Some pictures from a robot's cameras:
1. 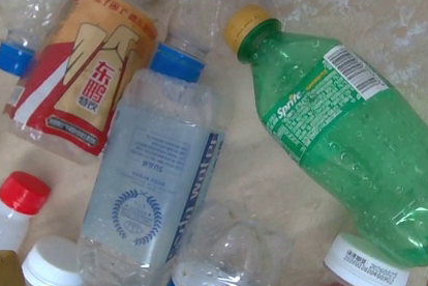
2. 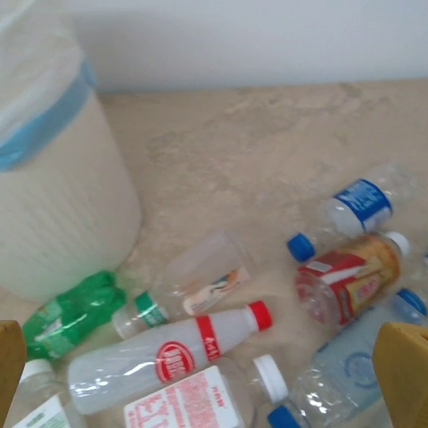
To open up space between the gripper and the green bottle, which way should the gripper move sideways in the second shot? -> Right
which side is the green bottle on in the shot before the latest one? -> Right
